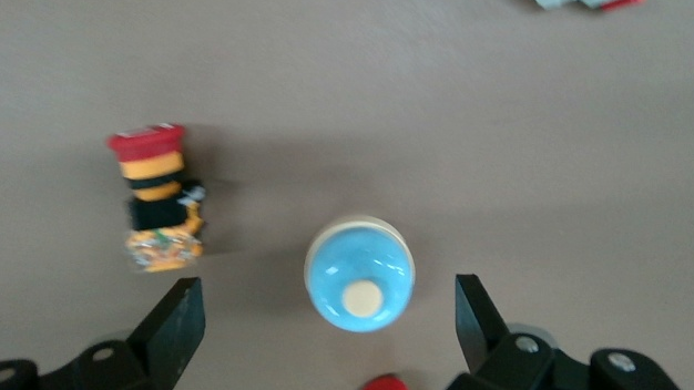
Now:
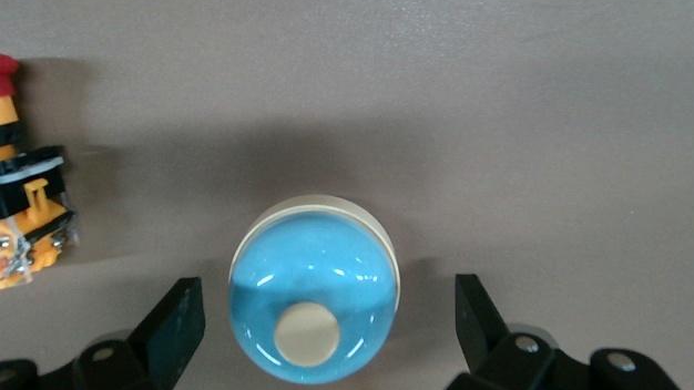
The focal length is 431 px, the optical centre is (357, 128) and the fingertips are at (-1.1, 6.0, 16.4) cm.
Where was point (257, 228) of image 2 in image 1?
[325, 235]
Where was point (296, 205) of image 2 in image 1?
[349, 221]
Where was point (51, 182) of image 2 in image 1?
[197, 203]
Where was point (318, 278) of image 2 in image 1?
[365, 266]
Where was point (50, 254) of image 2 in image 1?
[197, 248]
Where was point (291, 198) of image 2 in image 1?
[342, 217]
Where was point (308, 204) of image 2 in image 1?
[356, 221]
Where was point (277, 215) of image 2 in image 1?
[337, 228]
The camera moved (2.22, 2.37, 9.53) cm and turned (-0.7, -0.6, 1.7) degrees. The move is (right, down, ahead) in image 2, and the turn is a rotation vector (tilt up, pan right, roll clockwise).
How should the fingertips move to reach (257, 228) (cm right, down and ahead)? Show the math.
Same point in image 1: (325, 235)
Lens distortion: small
Corrected for the turn = (325, 235) rotated by (0.7, 0.6, -1.7) degrees = (333, 230)
Disparity in x = 333 - 257 = 76 px
Pixels from centre = 333 - 357 = -24 px
Depth = (focal length * move right - pixels from centre * move ahead) / disparity = (431 * 2.22 - (-24) * 9.53) / 76 = (956.82 - (-228.72)) / 76 = 1185.54 / 76 = 15.6 cm
Right of the camera = (x - centre x) * depth / focal length = (257 - 357) * 15.6 / 431 = -3.6 cm
Down from the camera = (y - centre y) * depth / focal length = (228 - 128) * 15.6 / 431 = 3.6 cm
From the fingertips = (right, down, depth) - fingertips = (-3.6, 3.6, 15.6) - (-1.1, 6.0, 16.4) = (-2.5, -2.4, -0.8) cm
Between the fingers? no
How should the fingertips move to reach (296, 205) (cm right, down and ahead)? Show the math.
Same point in image 1: (349, 221)
Lens distortion: small
Corrected for the turn = (349, 221) rotated by (0.7, 0.6, -1.7) degrees = (356, 216)
Disparity in x = 356 - 296 = 60 px
Pixels from centre = 356 - 357 = -1 px
Depth = (focal length * move right - pixels from centre * move ahead) / disparity = (431 * 2.22 - (-1) * 9.53) / 60 = (956.82 - (-9.53)) / 60 = 966.35 / 60 = 16.1 cm
Right of the camera = (x - centre x) * depth / focal length = (296 - 357) * 16.1 / 431 = -2.3 cm
Down from the camera = (y - centre y) * depth / focal length = (205 - 128) * 16.1 / 431 = 2.9 cm
From the fingertips = (right, down, depth) - fingertips = (-2.3, 2.9, 16.1) - (-1.1, 6.0, 16.4) = (-1.2, -3.1, -0.3) cm
Between the fingers? no
